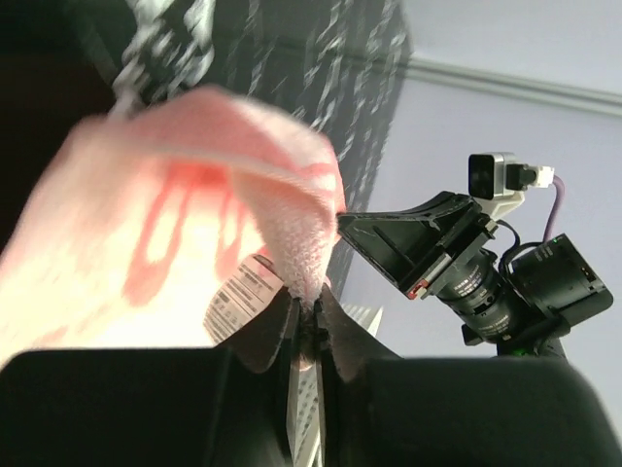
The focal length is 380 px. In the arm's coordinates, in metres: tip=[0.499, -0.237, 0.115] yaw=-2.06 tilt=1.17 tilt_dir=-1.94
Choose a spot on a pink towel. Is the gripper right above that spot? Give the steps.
Pink towel: at (150, 204)
Where the gripper would land: (121, 220)
Error right in the image ≈ 0.017 m
Error up in the image ≈ -0.002 m
Image right, in the arm's axes = (cos(yaw), sin(yaw)) = (cos(-2.06), sin(-2.06)) = (-0.470, -0.883)
Image up, in the arm's axes = (-sin(yaw), cos(yaw)) = (0.883, -0.470)
Move = error right × image right + error up × image up = 0.017 × (-0.470, -0.883) + (-0.002) × (0.883, -0.470) = (-0.010, -0.014) m
New position = tip + move = (0.499, -0.237) + (-0.010, -0.014) = (0.489, -0.251) m
Length of the move = √((-0.010)² + (-0.014)²) = 0.017 m
Lined up (within 0.02 m)? 0.017 < 0.02, so yes
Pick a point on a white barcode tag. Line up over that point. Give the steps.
White barcode tag: at (249, 291)
Where the gripper would land: (121, 220)
Error right in the image ≈ -0.015 m, after correcting for the viewing angle (in raw pixels, the point is right of the landing spot)
Error up in the image ≈ 0.005 m, after correcting for the viewing angle (in raw pixels, the point is below the landing spot)
Image right, in the arm's axes = (cos(yaw), sin(yaw)) = (cos(-2.06), sin(-2.06)) = (-0.470, -0.883)
Image up, in the arm's axes = (-sin(yaw), cos(yaw)) = (0.883, -0.470)
Move = error right × image right + error up × image up = -0.015 × (-0.470, -0.883) + 0.005 × (0.883, -0.470) = (0.011, 0.011) m
New position = tip + move = (0.499, -0.237) + (0.011, 0.011) = (0.510, -0.226) m
Length of the move = √(0.011² + 0.011²) = 0.016 m
Lined up before the move (within 0.02 m)? 0.016 < 0.02, so yes
